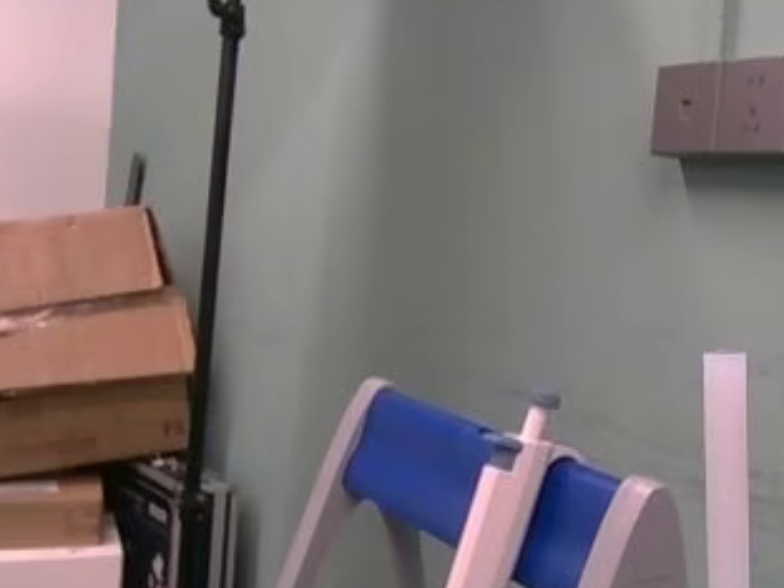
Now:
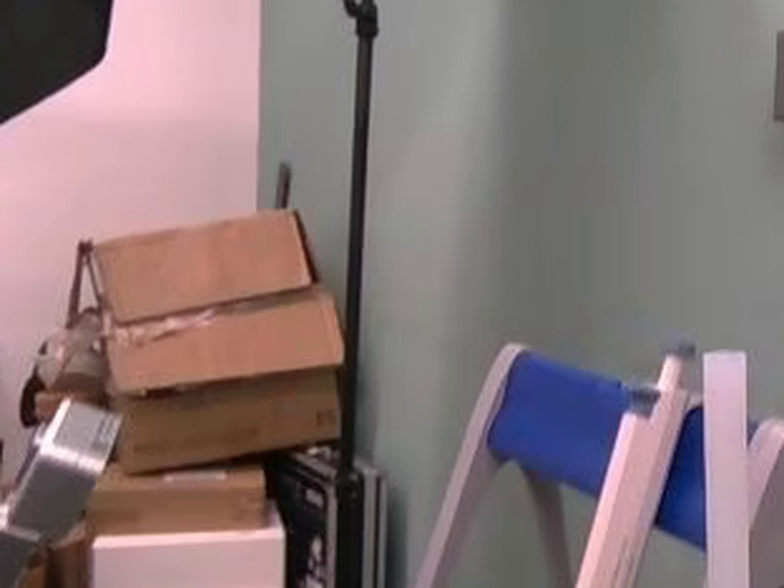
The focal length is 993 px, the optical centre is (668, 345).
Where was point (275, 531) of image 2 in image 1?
[111, 548]
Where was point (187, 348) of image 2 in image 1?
[18, 350]
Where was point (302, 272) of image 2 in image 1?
[153, 274]
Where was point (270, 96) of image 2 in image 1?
[125, 83]
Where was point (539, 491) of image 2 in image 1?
[396, 531]
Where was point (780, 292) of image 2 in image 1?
[651, 325]
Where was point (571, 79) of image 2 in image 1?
[448, 94]
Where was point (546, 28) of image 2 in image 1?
[424, 40]
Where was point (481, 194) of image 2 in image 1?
[349, 204]
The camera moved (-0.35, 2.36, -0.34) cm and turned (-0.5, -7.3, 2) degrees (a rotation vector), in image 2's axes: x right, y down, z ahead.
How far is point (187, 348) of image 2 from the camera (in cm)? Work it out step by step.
Match in image 1: (18, 350)
Lens distortion: too large to triangulate
Depth ≈ 176.0 cm
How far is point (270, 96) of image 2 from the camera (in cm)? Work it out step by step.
Match in image 1: (125, 83)
Lens distortion: small
With the camera's turn undone = (125, 83) rotated by (0.5, 7.3, -2) degrees = (270, 105)
Parallax in y = 105 − 96 = 9 px, too small to triangulate
Depth ≈ 244.2 cm
